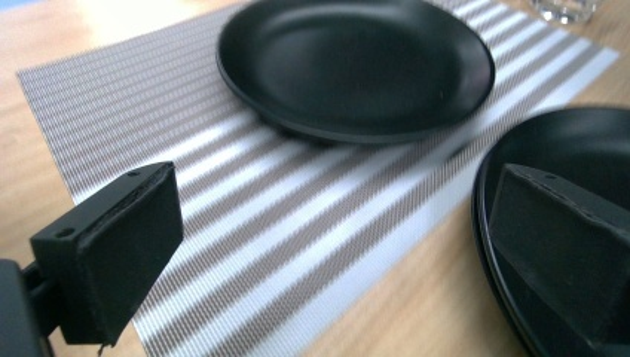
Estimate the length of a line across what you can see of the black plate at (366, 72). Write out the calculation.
True size ≈ 19.7 cm
Edges: (220, 71), (494, 71)
Size in pixels = 494 - 220 = 274 px
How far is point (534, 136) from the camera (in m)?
0.19
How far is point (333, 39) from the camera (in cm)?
28.8
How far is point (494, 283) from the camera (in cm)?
13.8
